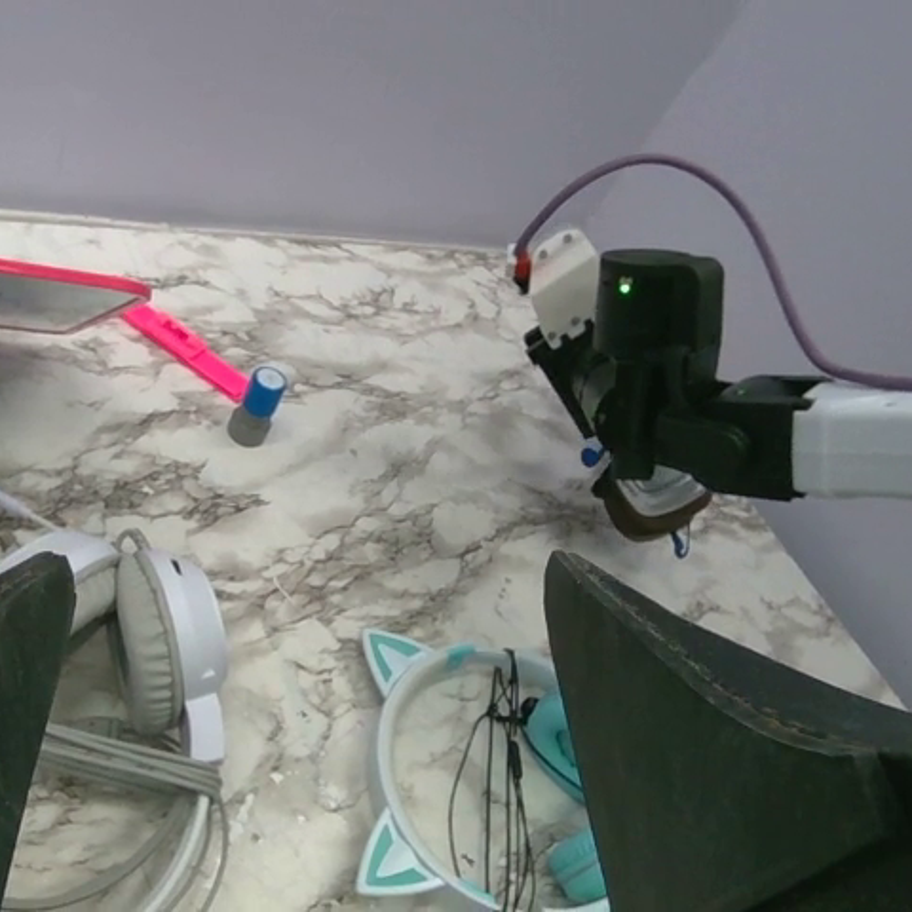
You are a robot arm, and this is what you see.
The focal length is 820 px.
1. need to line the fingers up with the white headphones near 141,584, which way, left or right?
Left, no doubt.
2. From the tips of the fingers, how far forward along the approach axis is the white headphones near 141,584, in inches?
About 6.0 inches, forward only.
